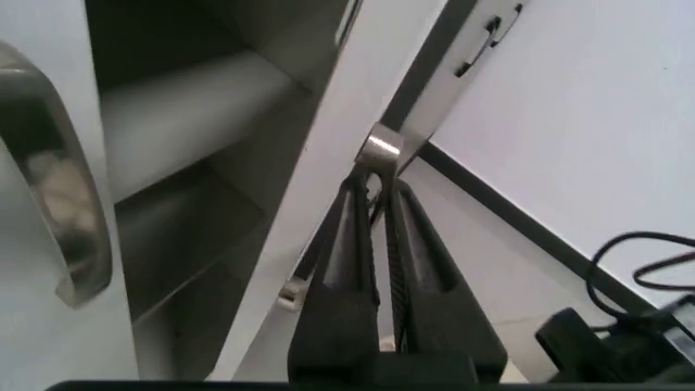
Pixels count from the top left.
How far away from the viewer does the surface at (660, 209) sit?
It's 0.933 meters away.
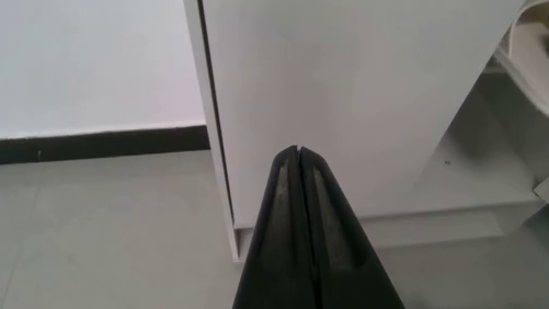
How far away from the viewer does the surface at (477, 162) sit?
It's 0.543 meters away.
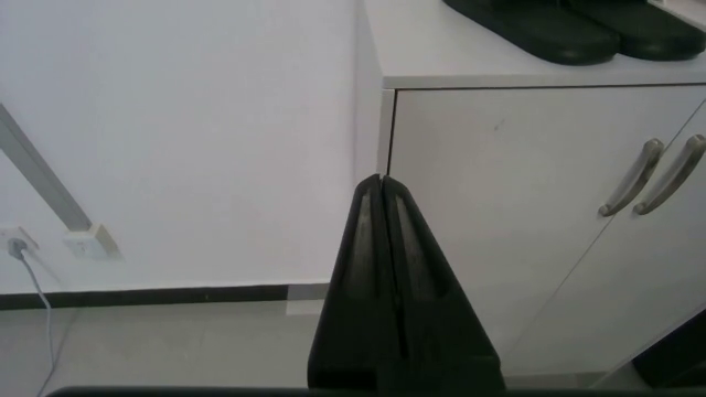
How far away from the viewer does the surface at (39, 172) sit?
It's 0.584 meters away.
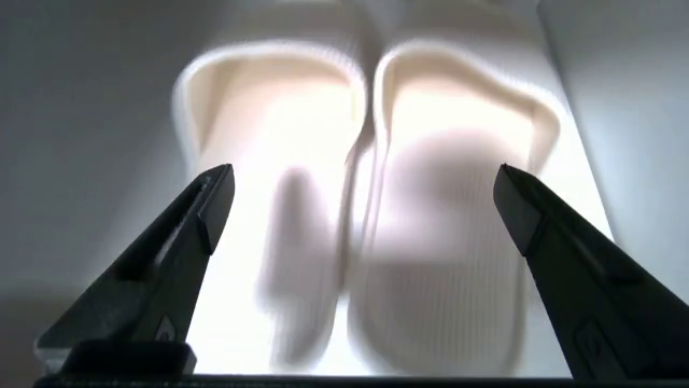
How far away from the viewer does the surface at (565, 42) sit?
It's 0.206 meters away.
